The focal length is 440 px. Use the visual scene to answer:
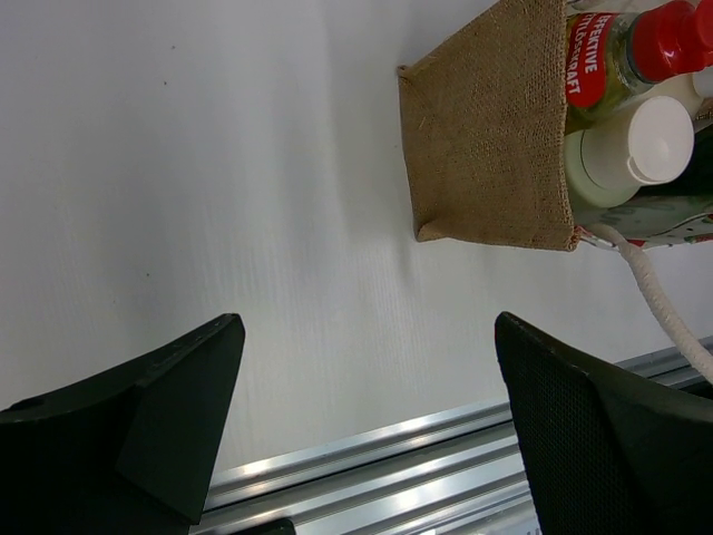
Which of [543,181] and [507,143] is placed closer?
[543,181]

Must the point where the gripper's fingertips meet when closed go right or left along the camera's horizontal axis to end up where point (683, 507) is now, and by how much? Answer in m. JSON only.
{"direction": "right", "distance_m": 0.045}

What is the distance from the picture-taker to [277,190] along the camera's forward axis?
31.9cm

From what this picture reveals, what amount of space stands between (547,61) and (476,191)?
9.1 cm

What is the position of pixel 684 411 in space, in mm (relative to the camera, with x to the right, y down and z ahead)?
(50, 22, 66)

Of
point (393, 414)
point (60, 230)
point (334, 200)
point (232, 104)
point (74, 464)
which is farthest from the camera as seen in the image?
point (393, 414)

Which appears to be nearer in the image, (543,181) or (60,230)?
(543,181)

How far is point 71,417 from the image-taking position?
2.61 inches

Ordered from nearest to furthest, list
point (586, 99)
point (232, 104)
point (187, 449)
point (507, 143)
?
point (187, 449), point (586, 99), point (507, 143), point (232, 104)

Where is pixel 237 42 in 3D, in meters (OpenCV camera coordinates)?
(-0.087, -0.158, 0.303)

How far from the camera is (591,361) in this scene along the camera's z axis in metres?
0.098

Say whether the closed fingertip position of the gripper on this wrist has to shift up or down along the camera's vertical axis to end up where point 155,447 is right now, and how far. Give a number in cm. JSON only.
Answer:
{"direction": "down", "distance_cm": 1.9}

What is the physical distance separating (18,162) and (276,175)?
15.9 centimetres

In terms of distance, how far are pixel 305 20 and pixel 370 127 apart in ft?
0.293

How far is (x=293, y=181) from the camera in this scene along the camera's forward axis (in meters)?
0.322

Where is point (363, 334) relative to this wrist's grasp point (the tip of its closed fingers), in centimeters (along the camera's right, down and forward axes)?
(0.0, 3.4, 20.1)

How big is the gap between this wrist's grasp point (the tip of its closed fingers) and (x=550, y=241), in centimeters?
12.9

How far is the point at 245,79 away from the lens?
1.004 feet

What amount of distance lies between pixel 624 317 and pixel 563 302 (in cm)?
8.6

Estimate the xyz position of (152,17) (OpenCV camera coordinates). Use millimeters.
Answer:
(-139, -166, 284)

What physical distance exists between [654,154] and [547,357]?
0.193 meters

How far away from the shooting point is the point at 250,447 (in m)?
0.326

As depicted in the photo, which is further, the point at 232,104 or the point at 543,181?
the point at 232,104

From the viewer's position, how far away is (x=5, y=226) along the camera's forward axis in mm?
266

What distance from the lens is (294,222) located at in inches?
12.78

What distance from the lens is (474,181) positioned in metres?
0.287

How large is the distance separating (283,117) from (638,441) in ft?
0.988
